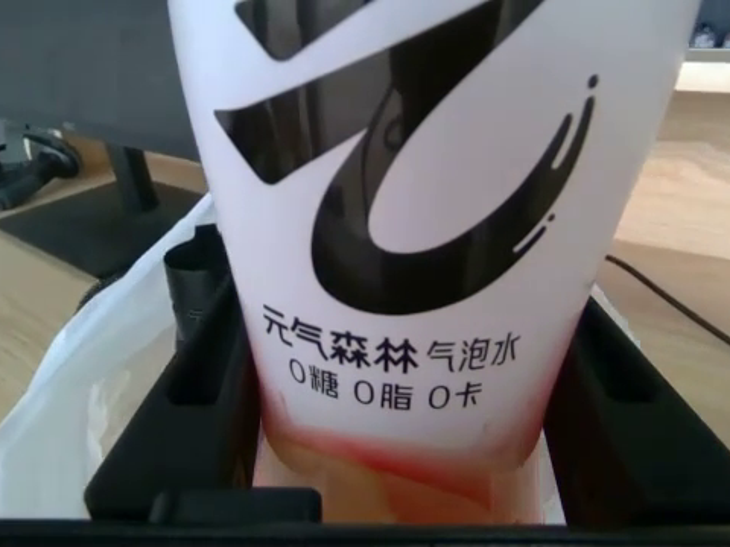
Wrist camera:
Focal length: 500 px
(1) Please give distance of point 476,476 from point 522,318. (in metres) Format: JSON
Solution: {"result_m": 0.034}
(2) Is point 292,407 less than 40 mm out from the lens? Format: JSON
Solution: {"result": false}
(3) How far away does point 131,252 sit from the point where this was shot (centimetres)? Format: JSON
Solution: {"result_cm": 48.7}
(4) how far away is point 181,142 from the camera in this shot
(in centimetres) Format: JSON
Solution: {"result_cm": 41.8}
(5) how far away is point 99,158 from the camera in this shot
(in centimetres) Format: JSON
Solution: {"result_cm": 73.8}
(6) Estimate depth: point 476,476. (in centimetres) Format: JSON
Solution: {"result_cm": 8.5}
